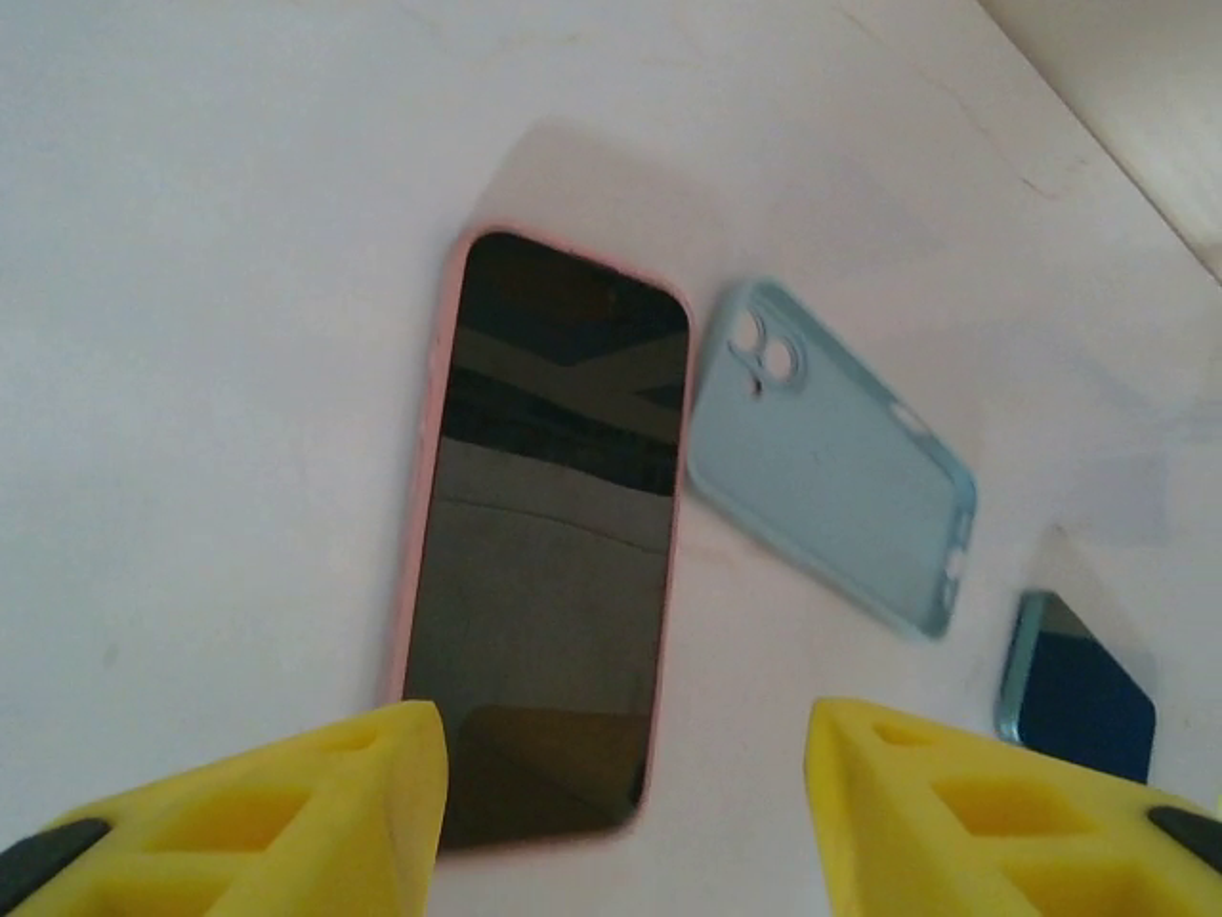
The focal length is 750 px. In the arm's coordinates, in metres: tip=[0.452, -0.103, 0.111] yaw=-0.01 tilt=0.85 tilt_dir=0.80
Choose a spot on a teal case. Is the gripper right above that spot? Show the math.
Teal case: at (1026, 660)
Spot straight below the gripper: (382, 662)
Offset right in the picture ≈ 0.277 m
Offset up in the picture ≈ -0.026 m
Picture right, in the arm's axes = (cos(yaw), sin(yaw)) = (cos(-0.01), sin(-0.01)) = (1.000, -0.010)
Picture up, in the arm's axes = (-sin(yaw), cos(yaw)) = (0.010, 1.000)
Move = offset right · picture right + offset up · picture up = 0.277 · (1.000, -0.010) + (-0.026) · (0.010, 1.000) = (0.277, -0.029) m
Goal = tip + move = (0.452, -0.103) + (0.277, -0.029) = (0.729, -0.132) m
Distance to move = √(0.277² + (-0.029)²) = 0.279 m
Lined up (within 0.02 m)? 0.279 ≥ 0.02, so no
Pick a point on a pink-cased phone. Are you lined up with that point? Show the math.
Pink-cased phone: at (545, 575)
Spot straight below the gripper: (382, 662)
Offset right in the picture ≈ 0.039 m
Offset up in the picture ≈ 0.017 m
Picture right, in the arm's axes = (cos(yaw), sin(yaw)) = (cos(-0.01), sin(-0.01)) = (1.000, -0.010)
Picture up, in the arm's axes = (-sin(yaw), cos(yaw)) = (0.010, 1.000)
Move = offset right · picture right + offset up · picture up = 0.039 · (1.000, -0.010) + 0.017 · (0.010, 1.000) = (0.039, 0.017) m
Goal = tip + move = (0.452, -0.103) + (0.039, 0.017) = (0.491, -0.086) m
Distance to move = √(0.039² + 0.017²) = 0.043 m
Lined up (within 0.02 m)? 0.043 ≥ 0.02, so no
